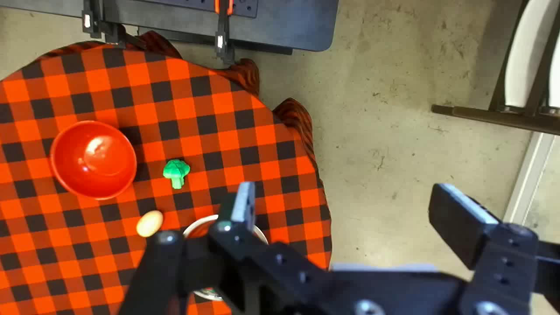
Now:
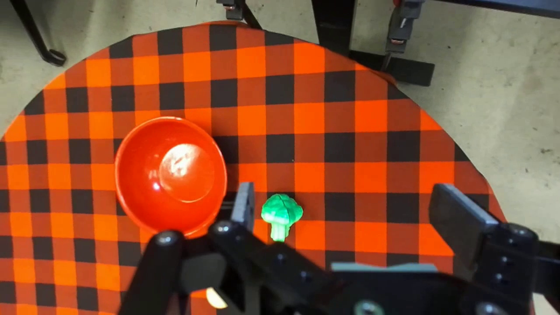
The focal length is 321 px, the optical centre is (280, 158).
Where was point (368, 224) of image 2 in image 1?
[232, 168]
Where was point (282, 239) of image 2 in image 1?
[180, 187]
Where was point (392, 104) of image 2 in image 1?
[234, 95]
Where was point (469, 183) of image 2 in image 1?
[284, 136]
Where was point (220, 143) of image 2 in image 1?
[126, 132]
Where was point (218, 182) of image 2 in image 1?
[130, 159]
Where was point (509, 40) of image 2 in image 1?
[346, 13]
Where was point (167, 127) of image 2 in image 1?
[86, 127]
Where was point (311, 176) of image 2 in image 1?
[193, 145]
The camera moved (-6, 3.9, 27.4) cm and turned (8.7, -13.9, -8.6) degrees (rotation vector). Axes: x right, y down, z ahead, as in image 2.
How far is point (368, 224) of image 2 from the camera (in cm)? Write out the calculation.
Same point in image 1: (232, 168)
Lens distortion: small
With the camera's turn undone = (232, 168) rotated by (-8.7, 13.9, 8.6) degrees = (305, 216)
Shift in x = 305 - 368 = -63 px
Pixels from centre = 305 - 280 = 25 px
Depth = (focal length * move right - pixels from centre * move ahead) / shift = (321 * (-6) - 25 * 27.4) / (-63) = (-1926 - 685) / (-63) = -2611 / (-63) = 41.4 cm
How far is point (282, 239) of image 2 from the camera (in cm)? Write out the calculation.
Same point in image 1: (180, 187)
Lens distortion: small
With the camera's turn undone = (180, 187) rotated by (-8.7, 13.9, 8.6) degrees = (253, 225)
Shift in x = 253 - 282 = -29 px
Pixels from centre = 253 - 280 = -27 px
Depth = (focal length * move right - pixels from centre * move ahead) / shift = (321 * (-6) - (-27) * 27.4) / (-29) = (-1926 - (-739.8)) / (-29) = -1186.2 / (-29) = 40.9 cm
